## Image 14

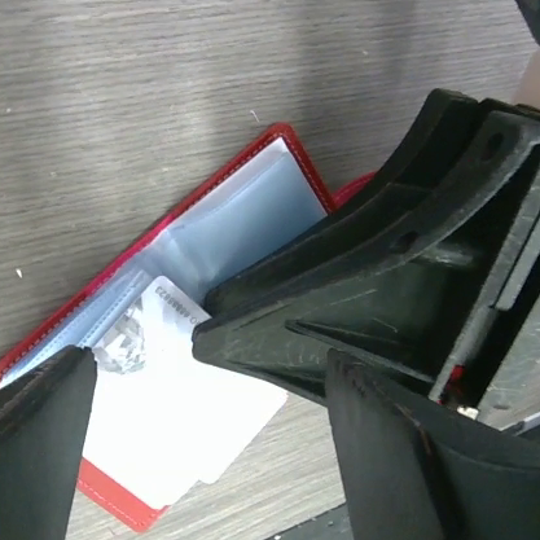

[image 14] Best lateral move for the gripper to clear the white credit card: right.
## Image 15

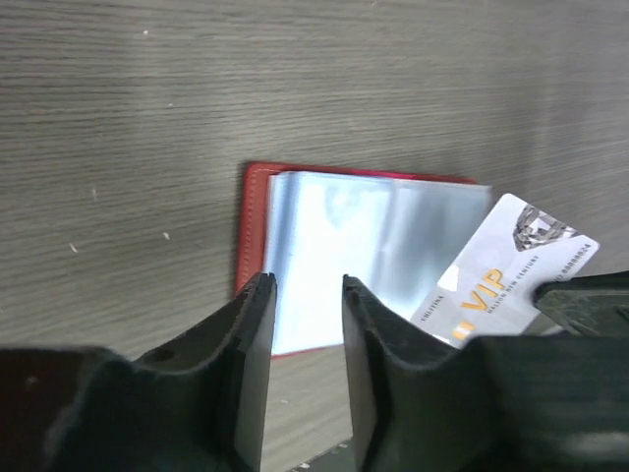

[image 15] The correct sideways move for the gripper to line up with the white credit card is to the right.
